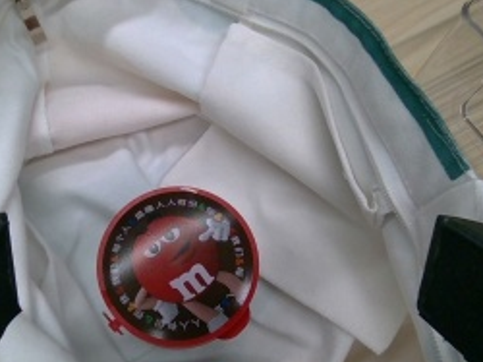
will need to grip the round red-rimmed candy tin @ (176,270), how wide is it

About 2.5 in.

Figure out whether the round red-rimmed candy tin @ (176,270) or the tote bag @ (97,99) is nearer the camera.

The round red-rimmed candy tin.

